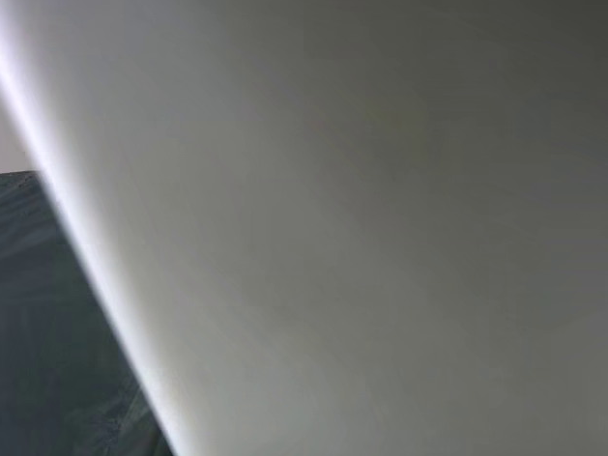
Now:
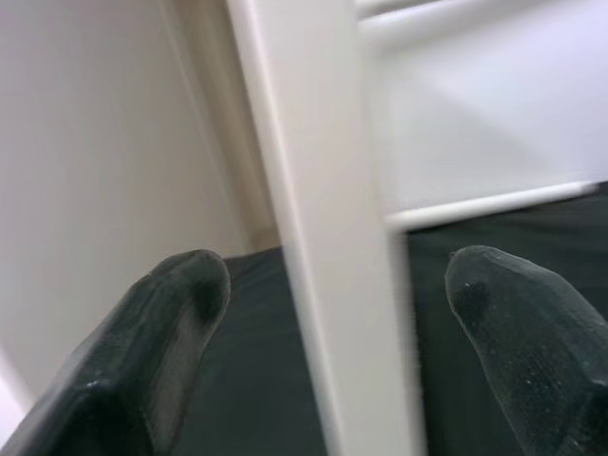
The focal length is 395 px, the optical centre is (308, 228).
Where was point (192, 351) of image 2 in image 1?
on the gripper
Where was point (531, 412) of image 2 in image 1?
on the gripper
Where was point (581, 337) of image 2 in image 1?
on the gripper
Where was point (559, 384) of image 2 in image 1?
on the gripper
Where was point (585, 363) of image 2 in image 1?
on the gripper
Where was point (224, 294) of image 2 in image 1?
on the gripper
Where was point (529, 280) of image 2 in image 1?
on the gripper
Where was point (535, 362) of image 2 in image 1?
on the gripper
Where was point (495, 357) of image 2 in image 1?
on the gripper
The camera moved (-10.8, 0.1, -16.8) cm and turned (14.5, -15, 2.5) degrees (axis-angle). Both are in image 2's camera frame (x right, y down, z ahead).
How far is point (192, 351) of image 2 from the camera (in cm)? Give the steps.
Same point in image 1: it moves with the camera, so can't triangulate
Estimated depth ≈ 7.7 cm
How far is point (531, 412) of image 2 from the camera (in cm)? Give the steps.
Same point in image 1: it moves with the camera, so can't triangulate
Estimated depth ≈ 6.9 cm
